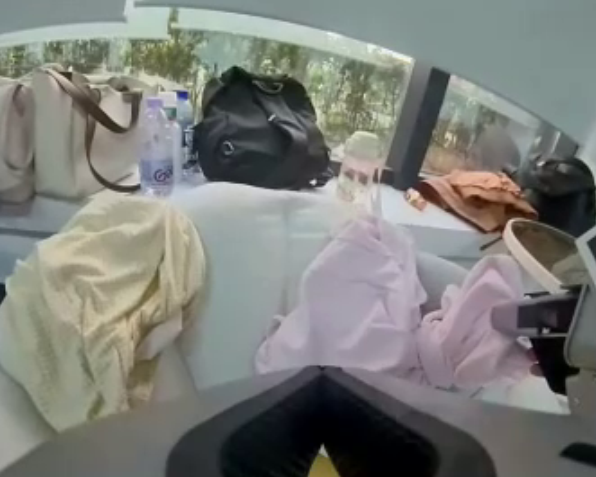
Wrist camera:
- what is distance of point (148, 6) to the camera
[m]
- I'd say 0.473 m.
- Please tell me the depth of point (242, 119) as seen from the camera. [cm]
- Looks like 63.0 cm.
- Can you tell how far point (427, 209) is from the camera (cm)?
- It's 77.2 cm away.
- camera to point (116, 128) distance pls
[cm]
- It's about 50.0 cm away.
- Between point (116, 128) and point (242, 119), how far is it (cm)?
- Straight line: 28.6 cm.
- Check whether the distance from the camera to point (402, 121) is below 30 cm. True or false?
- false
